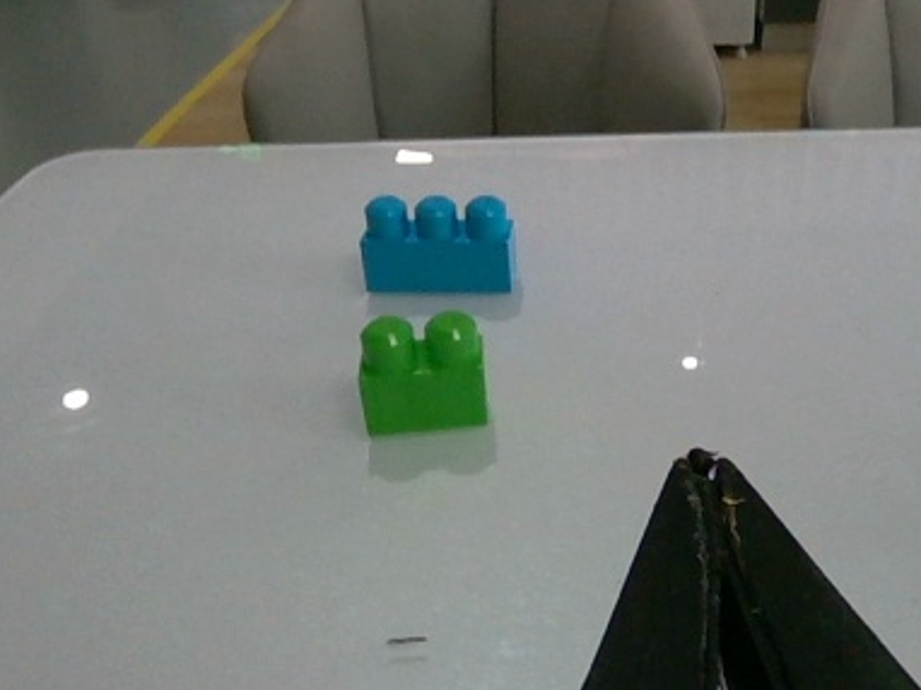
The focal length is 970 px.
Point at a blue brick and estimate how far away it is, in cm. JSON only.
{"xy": [427, 252], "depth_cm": 61.2}
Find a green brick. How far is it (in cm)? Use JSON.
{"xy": [423, 384], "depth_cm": 48.9}
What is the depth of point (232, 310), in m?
0.624
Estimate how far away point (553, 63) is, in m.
1.021
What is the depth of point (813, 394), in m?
0.538
